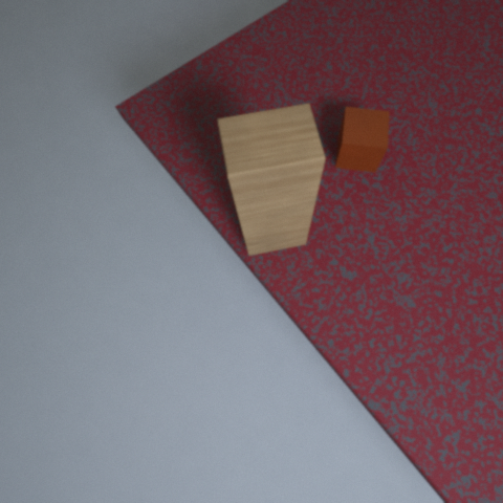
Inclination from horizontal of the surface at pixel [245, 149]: 0°
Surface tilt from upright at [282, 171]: 1°
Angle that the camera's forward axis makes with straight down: 19°
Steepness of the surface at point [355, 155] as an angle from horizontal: 90°
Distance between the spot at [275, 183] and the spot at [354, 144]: 19 centimetres
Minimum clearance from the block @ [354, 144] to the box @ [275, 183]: 8 centimetres
